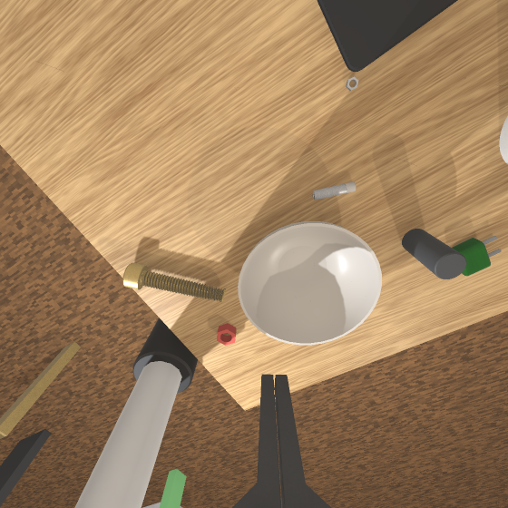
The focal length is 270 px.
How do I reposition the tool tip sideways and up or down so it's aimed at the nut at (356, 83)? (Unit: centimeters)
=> right 8.3 centimeters; up 15.1 centimeters
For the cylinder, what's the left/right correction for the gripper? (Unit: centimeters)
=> right 16.5 centimeters
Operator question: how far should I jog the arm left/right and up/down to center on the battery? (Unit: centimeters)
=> right 7.4 centimeters; up 5.2 centimeters
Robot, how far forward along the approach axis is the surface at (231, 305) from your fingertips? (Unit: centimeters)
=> 21.1 centimeters
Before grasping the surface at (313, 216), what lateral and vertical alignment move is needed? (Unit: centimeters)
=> right 5.6 centimeters; up 2.1 centimeters
